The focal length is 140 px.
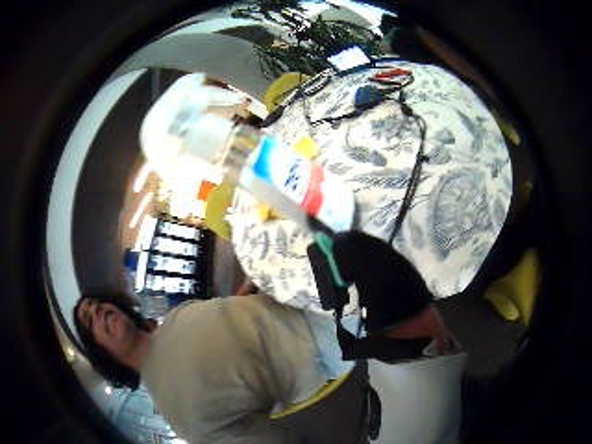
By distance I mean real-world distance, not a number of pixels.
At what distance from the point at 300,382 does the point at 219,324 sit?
0.856 feet

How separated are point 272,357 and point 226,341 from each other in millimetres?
115

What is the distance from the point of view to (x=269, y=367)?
26.4cm

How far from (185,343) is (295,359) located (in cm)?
27.5

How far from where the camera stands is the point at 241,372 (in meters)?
0.23

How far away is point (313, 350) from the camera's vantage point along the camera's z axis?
35.0cm

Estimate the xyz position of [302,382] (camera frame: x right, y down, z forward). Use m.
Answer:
(0.018, 0.345, 0.290)

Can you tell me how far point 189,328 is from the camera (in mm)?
273

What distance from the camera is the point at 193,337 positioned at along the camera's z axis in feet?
0.83

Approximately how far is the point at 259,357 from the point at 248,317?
0.357 ft

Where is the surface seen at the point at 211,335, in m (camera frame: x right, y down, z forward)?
(-0.195, 0.192, 0.265)

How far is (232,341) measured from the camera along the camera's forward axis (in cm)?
26.8

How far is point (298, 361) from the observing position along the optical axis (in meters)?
0.31

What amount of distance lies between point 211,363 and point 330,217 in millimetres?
351

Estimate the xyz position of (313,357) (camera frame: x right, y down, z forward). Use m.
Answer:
(0.051, 0.297, 0.338)

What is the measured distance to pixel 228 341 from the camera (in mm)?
265

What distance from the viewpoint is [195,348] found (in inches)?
9.05

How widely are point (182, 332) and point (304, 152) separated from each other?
0.55 meters
